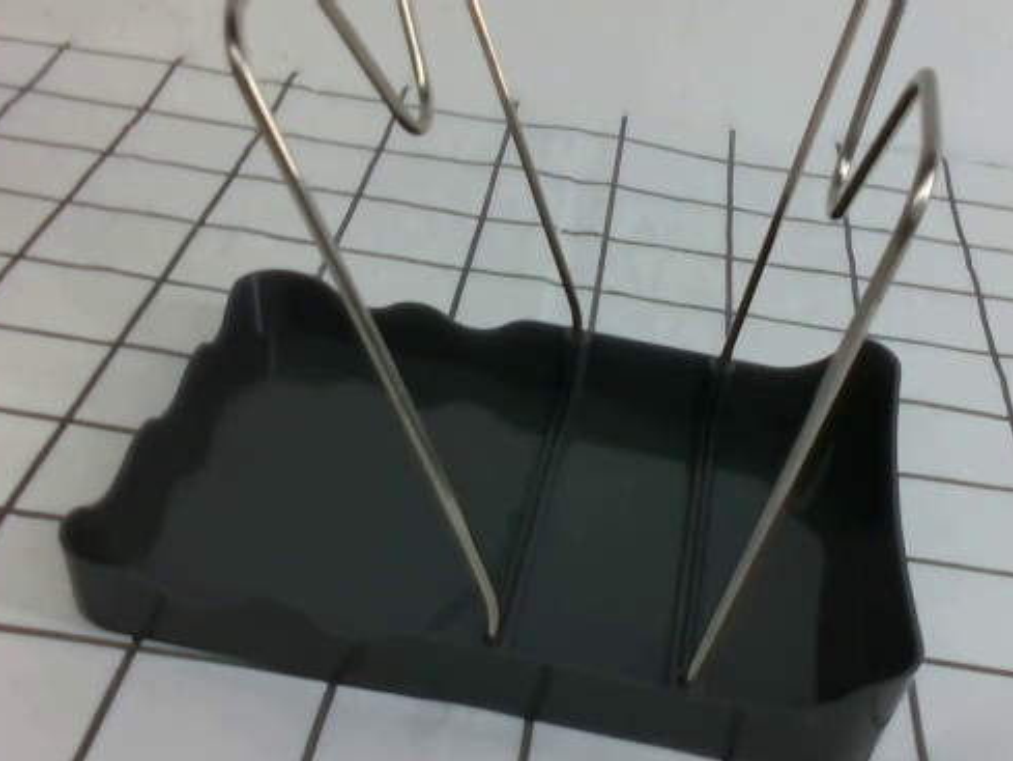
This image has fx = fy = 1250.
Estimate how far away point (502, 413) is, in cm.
42.0
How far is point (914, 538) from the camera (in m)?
0.41
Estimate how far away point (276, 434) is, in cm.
39.7
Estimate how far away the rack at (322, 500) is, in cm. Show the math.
Actual size: about 23.0 cm
Edges: (191, 363), (895, 390)
Apparent size = sqrt((895 - 191)^2 + (390 - 363)^2) = 705 px
Depth = focal length * actual size / apparent size = 1250 * 23.0 / 705 = 40.8 cm
